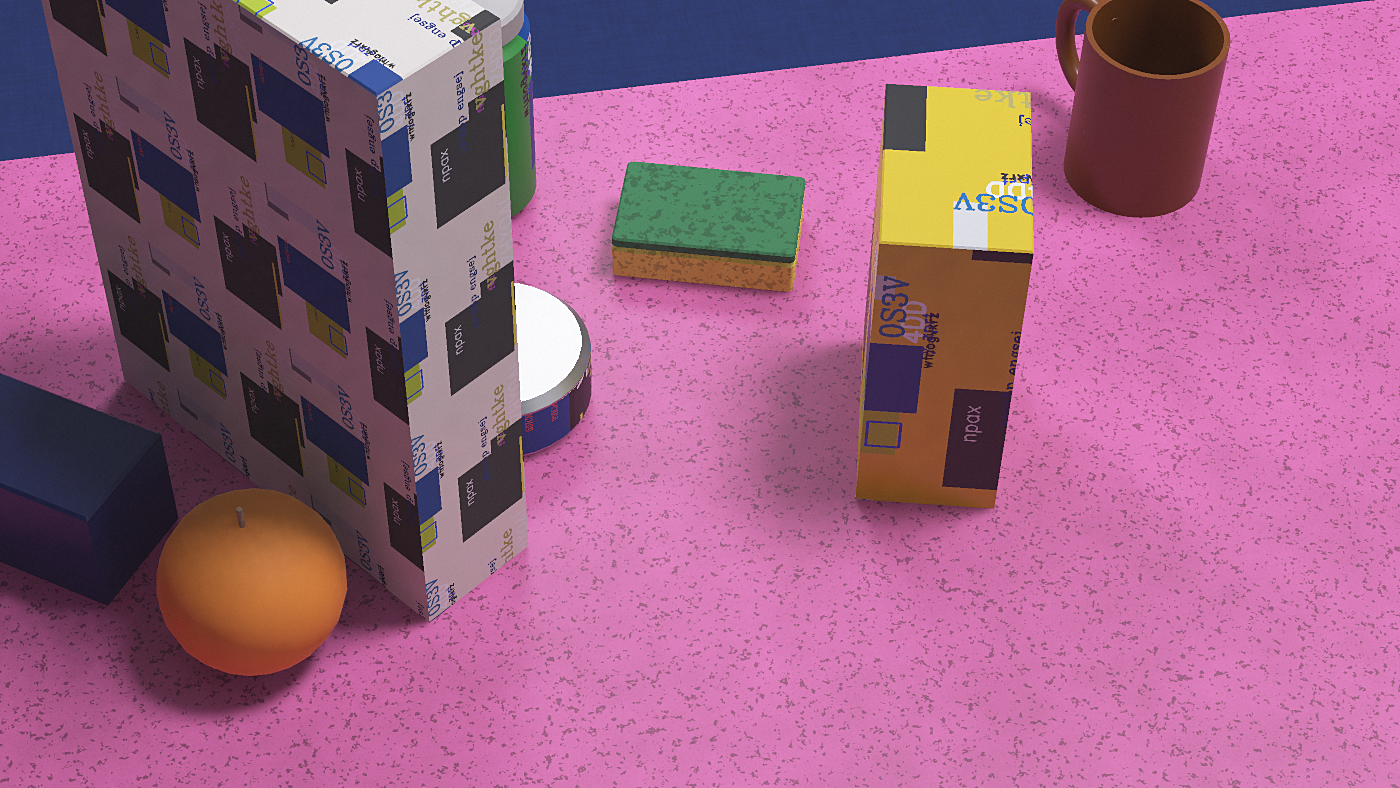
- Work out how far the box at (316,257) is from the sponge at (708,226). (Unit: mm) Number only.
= 287
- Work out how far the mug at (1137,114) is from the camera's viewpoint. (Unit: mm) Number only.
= 1193
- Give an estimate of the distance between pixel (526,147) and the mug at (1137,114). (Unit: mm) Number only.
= 290
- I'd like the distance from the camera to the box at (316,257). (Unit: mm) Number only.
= 948
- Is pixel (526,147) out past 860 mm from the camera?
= yes
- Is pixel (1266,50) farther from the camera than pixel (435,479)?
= yes
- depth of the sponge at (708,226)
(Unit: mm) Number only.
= 1193
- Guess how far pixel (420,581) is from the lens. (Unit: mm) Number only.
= 1043
